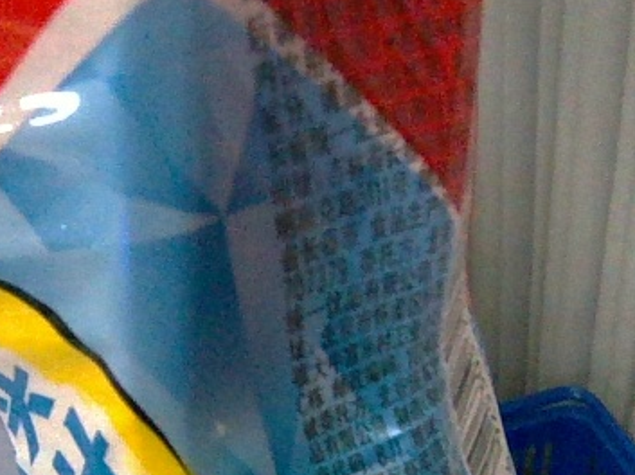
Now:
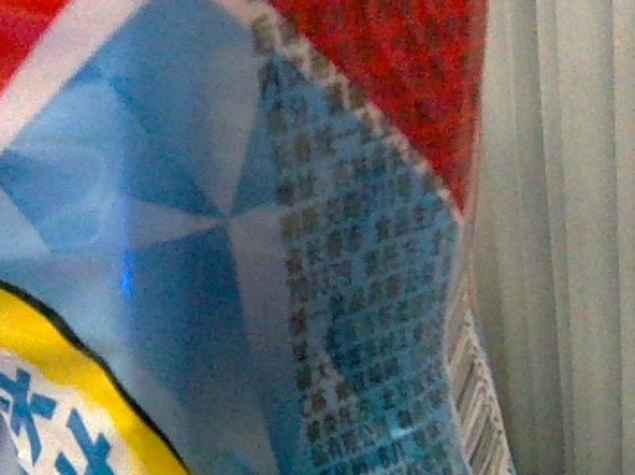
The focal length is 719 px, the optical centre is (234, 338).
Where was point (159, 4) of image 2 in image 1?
moved
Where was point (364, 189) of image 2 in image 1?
moved
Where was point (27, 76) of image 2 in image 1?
moved
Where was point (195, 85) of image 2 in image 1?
moved
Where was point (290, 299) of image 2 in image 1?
moved
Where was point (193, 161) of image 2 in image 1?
moved
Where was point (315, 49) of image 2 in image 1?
moved
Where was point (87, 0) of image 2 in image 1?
moved
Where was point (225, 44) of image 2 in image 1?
moved
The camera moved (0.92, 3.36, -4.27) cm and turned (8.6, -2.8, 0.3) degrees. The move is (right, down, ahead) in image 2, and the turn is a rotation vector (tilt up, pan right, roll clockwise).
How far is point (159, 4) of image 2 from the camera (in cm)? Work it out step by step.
In image 1: it moved, so can't triangulate
Depth: about 5.2 cm
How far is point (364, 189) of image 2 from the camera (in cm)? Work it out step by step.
In image 1: it moved, so can't triangulate
Depth: about 6.0 cm
